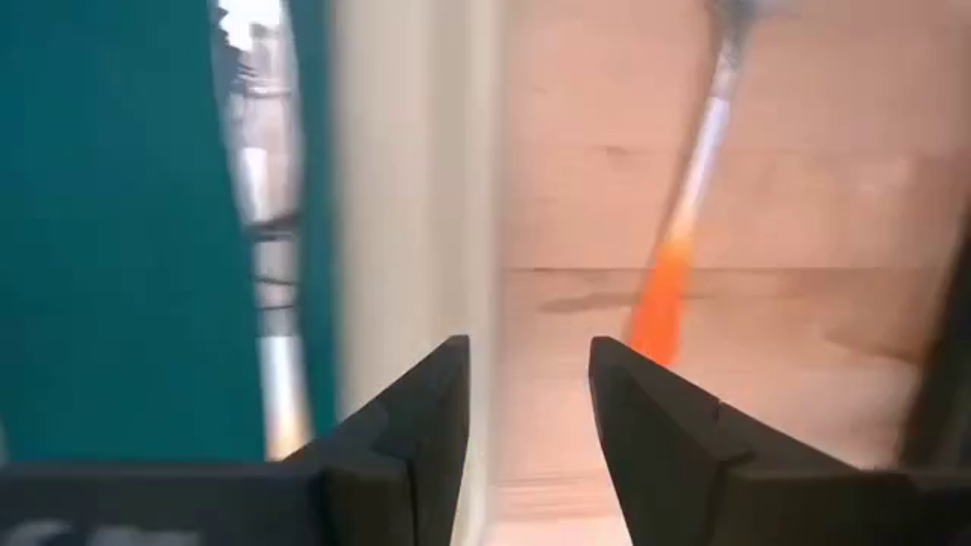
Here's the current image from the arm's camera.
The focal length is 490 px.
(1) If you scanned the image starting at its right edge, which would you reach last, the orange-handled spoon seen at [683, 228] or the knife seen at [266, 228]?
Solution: the knife
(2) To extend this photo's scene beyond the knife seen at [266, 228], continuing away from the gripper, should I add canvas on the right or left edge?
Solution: left
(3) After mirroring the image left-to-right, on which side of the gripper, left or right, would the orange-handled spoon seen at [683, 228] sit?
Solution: left
